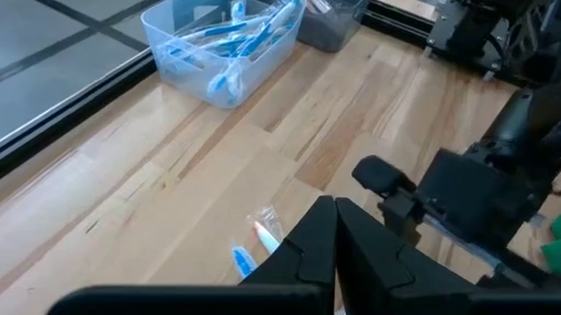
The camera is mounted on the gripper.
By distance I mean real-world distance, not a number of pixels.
Euclidean point x=293, y=33–point x=253, y=136 - 18 cm
point x=253, y=136 camera depth - 43 cm
point x=11, y=25 distance to camera - 195 cm
closer: point x=548, y=64 or point x=69, y=249 - point x=548, y=64
distance camera to point x=46, y=127 - 38 cm
